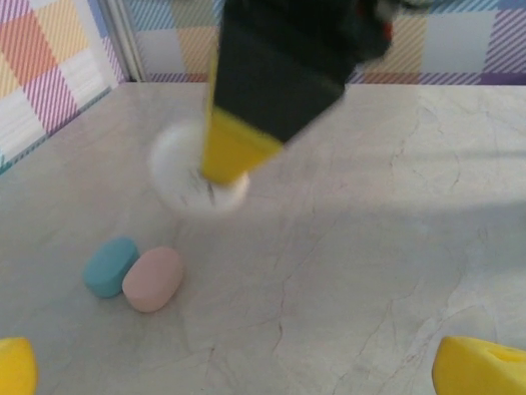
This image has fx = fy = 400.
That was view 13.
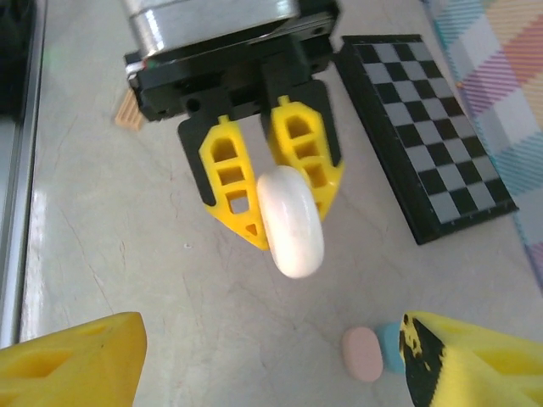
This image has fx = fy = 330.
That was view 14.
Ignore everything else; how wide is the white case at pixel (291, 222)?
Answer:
2.3 centimeters
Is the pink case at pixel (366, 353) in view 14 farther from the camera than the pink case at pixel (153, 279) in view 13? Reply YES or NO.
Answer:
YES
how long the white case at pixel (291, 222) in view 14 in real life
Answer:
4.7 centimeters
